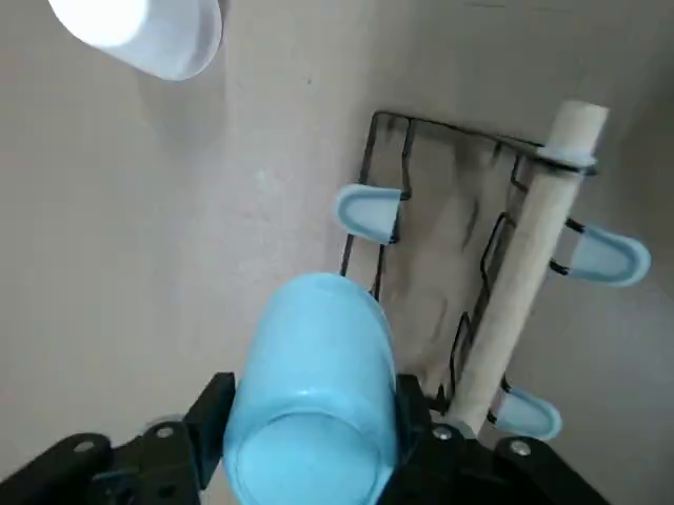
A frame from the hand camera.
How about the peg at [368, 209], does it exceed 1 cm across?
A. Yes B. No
A
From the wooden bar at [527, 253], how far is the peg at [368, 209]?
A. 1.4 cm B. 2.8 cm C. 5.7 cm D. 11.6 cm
C
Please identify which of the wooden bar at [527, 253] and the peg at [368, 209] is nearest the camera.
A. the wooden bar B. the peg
A
